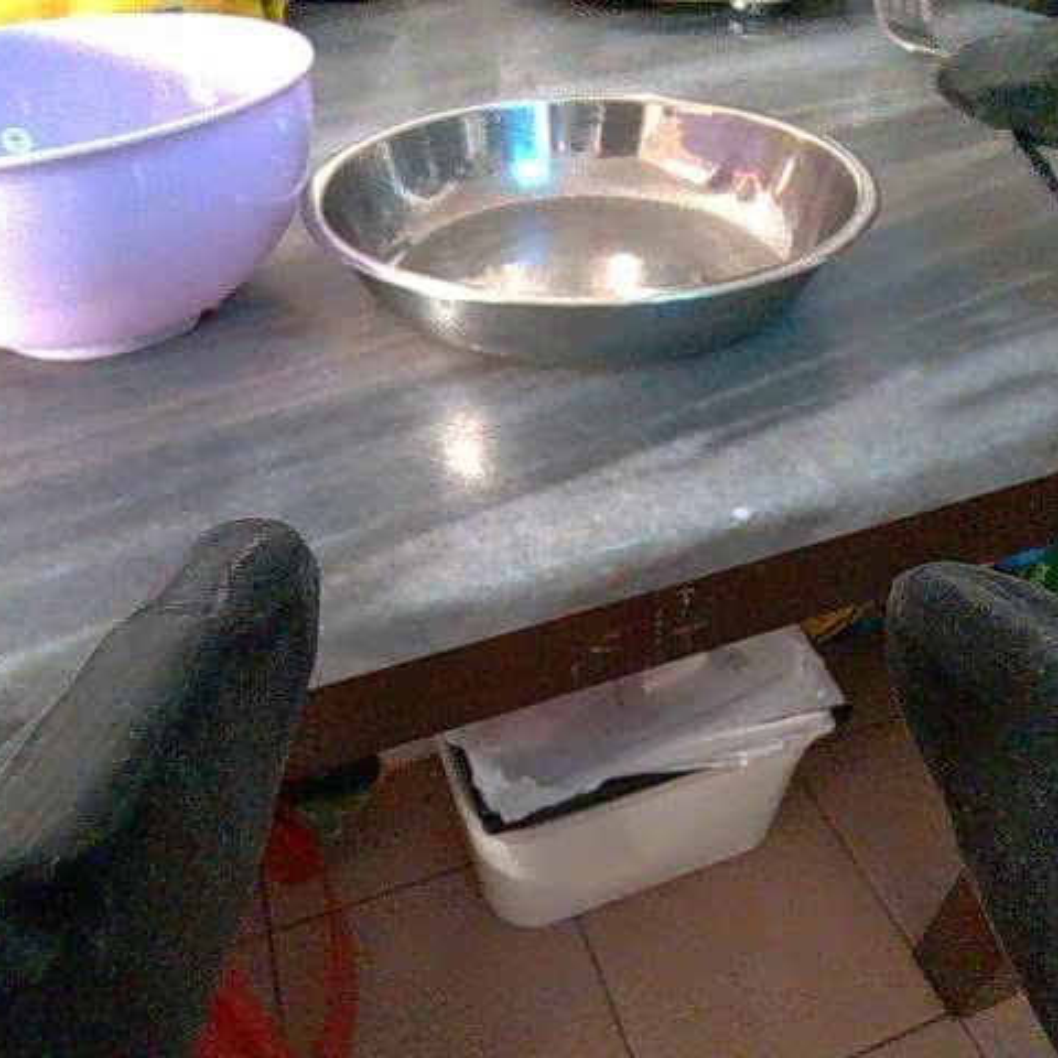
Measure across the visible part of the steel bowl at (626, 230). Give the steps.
Physical span ≈ 14.0 cm
Opposite edges: (322, 245), (872, 218)
Span in pixels = √((872 - 322)² + (245 - 218)²) = 551 px
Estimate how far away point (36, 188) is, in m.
0.185
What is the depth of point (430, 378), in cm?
22.8
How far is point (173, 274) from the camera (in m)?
0.219
